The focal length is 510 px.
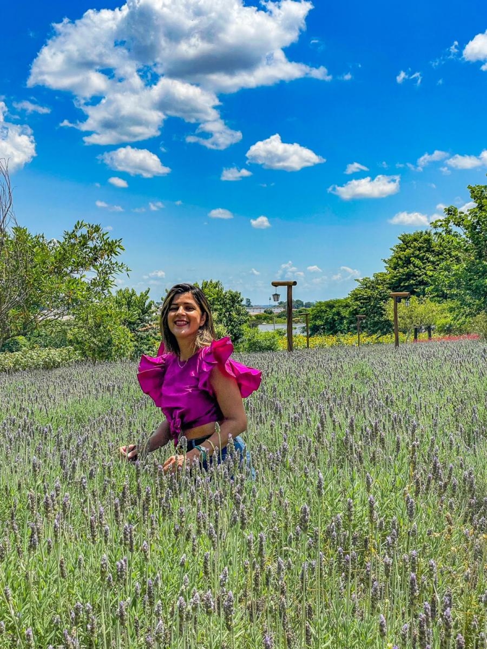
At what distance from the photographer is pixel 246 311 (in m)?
32.8

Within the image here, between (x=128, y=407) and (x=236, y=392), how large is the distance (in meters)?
2.70

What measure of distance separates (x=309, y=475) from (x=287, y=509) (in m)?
0.49

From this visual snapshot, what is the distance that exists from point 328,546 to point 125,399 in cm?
403

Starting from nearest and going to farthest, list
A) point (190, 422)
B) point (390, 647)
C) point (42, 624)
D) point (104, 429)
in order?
point (390, 647) → point (42, 624) → point (190, 422) → point (104, 429)

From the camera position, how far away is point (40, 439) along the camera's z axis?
145 inches

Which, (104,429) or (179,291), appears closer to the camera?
(179,291)

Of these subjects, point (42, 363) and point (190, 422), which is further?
point (42, 363)

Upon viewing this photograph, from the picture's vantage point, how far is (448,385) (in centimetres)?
563

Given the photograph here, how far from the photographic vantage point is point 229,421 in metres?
2.93

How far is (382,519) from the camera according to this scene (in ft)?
6.86

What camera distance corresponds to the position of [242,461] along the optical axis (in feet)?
9.02

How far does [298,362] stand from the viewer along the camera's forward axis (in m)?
8.62

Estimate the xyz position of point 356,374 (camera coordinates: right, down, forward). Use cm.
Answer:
(157, 70, 706)

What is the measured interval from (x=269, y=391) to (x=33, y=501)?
12.5 feet

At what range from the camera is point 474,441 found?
3975 millimetres

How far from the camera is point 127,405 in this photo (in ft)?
17.8

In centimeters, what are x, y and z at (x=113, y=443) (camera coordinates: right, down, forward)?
(-90, 82, 350)

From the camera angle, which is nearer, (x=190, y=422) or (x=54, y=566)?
(x=54, y=566)

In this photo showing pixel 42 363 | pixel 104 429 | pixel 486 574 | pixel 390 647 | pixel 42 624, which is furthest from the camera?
pixel 42 363

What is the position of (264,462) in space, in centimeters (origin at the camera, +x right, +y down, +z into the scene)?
(12, 79, 291)

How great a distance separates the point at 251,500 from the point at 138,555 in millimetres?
680

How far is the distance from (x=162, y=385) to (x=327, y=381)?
3.37 meters
